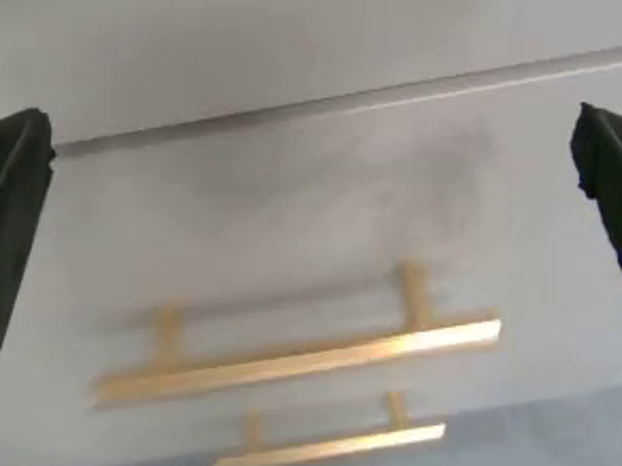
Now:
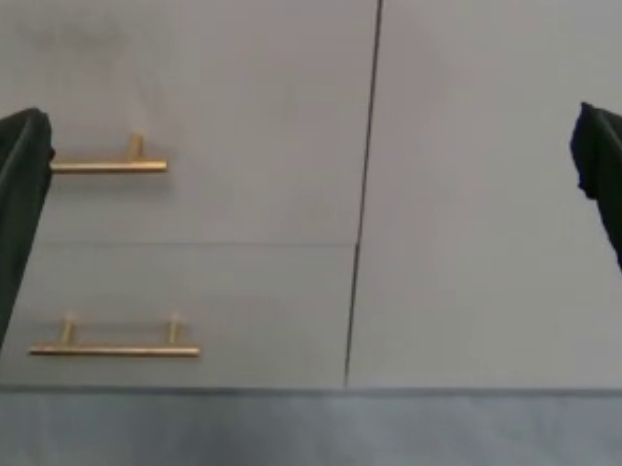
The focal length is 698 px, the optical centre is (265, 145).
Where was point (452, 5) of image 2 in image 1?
out of view
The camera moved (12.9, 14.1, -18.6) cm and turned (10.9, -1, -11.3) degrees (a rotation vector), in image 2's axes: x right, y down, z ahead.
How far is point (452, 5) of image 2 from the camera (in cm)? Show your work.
In image 1: out of view, so can't triangulate
Depth ≈ 41.4 cm
